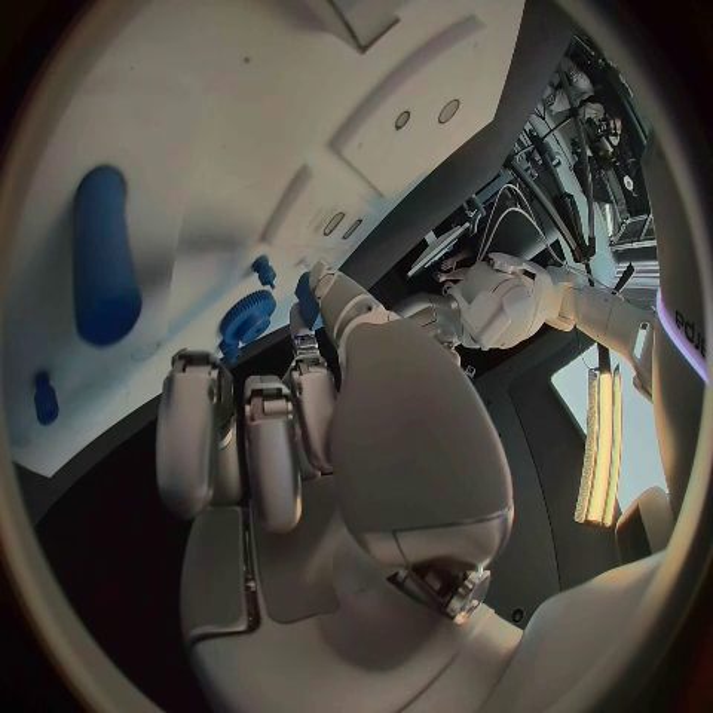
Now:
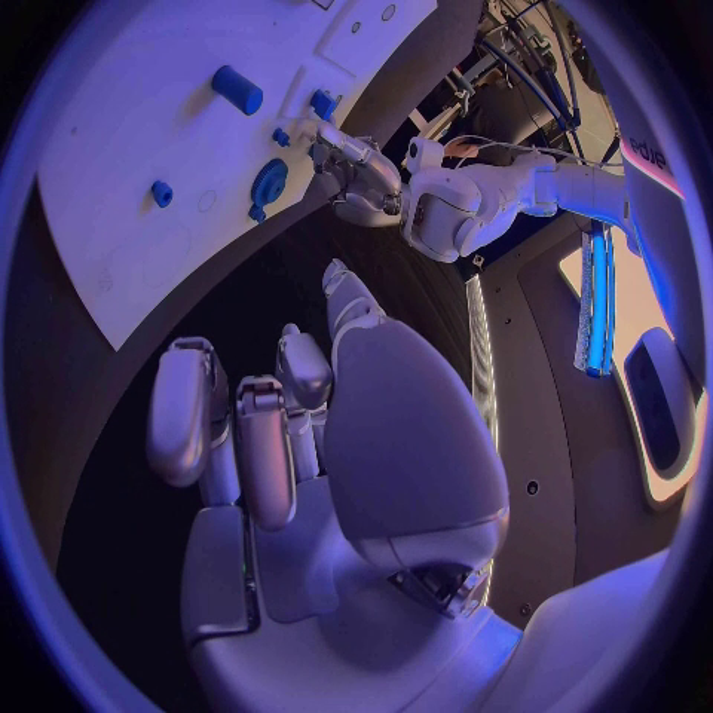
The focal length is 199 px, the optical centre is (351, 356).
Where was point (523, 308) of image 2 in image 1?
[513, 424]
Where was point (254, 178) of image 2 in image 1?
[226, 313]
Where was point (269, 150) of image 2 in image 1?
[248, 281]
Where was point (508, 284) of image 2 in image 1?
[499, 398]
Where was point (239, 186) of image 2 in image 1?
[201, 324]
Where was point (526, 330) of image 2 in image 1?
[516, 447]
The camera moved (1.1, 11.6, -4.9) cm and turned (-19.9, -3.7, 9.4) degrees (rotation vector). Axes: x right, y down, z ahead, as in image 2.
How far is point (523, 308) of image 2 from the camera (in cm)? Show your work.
Same point in image 1: (513, 424)
Lens distortion: too large to triangulate
Depth ≈ 157.5 cm
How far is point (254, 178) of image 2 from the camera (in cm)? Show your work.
Same point in image 1: (226, 313)
Lens distortion: too large to triangulate
Depth ≈ 20.0 cm
